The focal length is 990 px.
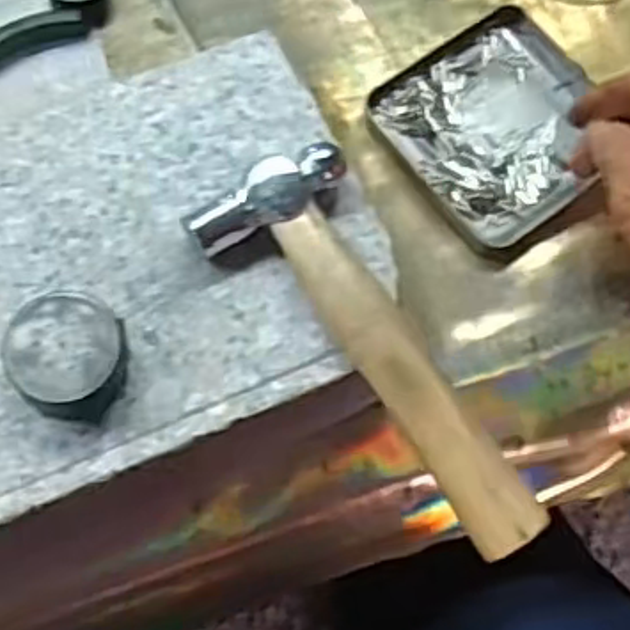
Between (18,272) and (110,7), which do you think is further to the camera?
(110,7)

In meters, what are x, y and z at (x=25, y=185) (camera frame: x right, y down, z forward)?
(-0.106, -0.047, 0.355)

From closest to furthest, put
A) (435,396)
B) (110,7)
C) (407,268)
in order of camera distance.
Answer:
(435,396) < (407,268) < (110,7)

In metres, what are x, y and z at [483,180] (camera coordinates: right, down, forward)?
(0.077, -0.062, 0.456)

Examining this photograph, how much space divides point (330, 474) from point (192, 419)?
10.0cm

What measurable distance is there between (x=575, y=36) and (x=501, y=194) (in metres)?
0.100

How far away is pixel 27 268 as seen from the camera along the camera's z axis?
34.3 cm

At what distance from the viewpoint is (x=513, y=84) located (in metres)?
0.475

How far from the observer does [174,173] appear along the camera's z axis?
36.1cm

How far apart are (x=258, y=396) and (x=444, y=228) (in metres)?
0.150

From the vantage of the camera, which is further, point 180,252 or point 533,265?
point 533,265

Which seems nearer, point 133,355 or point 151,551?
point 133,355

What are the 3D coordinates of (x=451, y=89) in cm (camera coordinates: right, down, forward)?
(6.5, -10.8, 47.1)

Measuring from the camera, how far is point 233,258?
13.81 inches

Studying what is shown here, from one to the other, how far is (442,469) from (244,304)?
8.8cm

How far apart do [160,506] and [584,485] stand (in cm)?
18.4

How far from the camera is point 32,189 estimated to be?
354 mm

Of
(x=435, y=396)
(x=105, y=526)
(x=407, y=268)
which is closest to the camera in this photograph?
(x=435, y=396)

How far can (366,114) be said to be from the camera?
1.497 feet

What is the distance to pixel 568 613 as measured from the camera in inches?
18.08

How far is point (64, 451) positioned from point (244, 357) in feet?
0.219

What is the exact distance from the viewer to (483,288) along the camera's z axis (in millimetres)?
437

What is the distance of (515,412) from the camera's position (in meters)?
0.423
